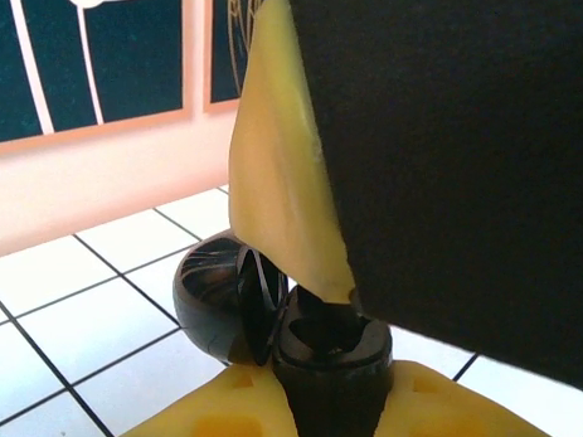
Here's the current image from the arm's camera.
Depth order question: does the spot at pixel (32, 47) come after the spot at pixel (11, 426) going away from the camera?
A: No B: Yes
Answer:
B
Depth order question: does the spot at pixel (188, 20) come after the spot at pixel (451, 92) going away from the camera?
A: No B: Yes
Answer:
B
Depth order question: does the spot at pixel (375, 30) come after the spot at pixel (193, 329) going away from the camera?
A: No B: Yes
Answer:
A
